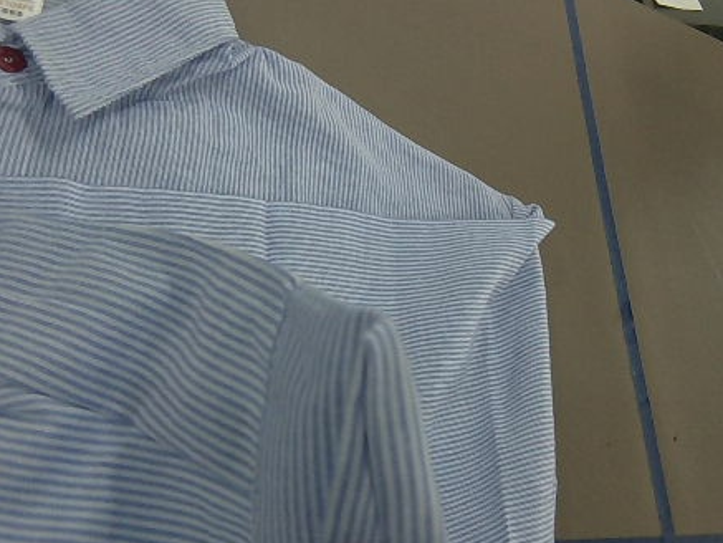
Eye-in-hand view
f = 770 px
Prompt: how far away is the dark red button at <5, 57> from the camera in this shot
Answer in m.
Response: Approximately 0.307 m.

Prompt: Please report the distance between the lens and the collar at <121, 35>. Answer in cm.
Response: 33.4 cm, roughly.

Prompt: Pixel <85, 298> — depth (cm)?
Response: Maybe 26.9 cm.

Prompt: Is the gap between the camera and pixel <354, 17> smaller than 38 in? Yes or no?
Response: yes

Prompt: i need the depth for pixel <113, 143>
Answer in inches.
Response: It's about 12.5 in away.

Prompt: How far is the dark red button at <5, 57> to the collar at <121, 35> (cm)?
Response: The distance is about 4.9 cm.

